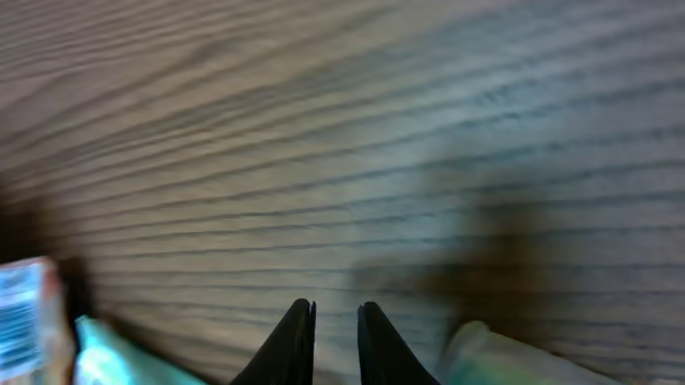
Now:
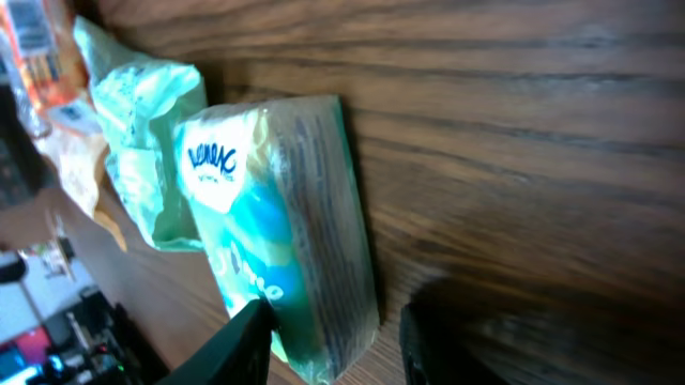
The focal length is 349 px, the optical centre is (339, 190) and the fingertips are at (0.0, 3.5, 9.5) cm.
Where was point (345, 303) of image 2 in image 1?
out of view
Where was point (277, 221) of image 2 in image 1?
out of view
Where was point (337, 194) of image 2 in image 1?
out of view
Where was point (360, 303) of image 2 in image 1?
out of view
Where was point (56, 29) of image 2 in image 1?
[48, 334]
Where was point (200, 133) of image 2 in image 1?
out of view
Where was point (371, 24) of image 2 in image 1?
out of view
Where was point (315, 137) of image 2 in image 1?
out of view
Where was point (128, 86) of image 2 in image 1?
out of view
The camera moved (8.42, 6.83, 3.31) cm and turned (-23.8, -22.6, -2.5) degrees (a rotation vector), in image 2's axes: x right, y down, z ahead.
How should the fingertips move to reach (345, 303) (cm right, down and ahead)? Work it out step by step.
In image 1: out of view, so can't triangulate
Estimated depth ≈ 9.0 cm
Right of the camera = (x - centre x) * depth / focal length = (345 - 339) * 9.0 / 349 = 0.2 cm
Down from the camera = (y - centre y) * depth / focal length = (303 - 190) * 9.0 / 349 = 2.9 cm
From the fingertips = (right, down, depth) - fingertips = (0.2, 2.9, 9.0) - (0.0, 3.5, 9.5) = (0.2, -0.6, -0.5) cm
Between the fingers? yes
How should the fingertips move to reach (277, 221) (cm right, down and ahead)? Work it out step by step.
In image 1: out of view, so can't triangulate
Estimated depth ≈ 7.8 cm
Right of the camera = (x - centre x) * depth / focal length = (277 - 339) * 7.8 / 349 = -1.4 cm
Down from the camera = (y - centre y) * depth / focal length = (221 - 190) * 7.8 / 349 = 0.7 cm
From the fingertips = (right, down, depth) - fingertips = (-1.4, 0.7, 7.8) - (0.0, 3.5, 9.5) = (-1.4, -2.8, -1.7) cm
Between the fingers? no
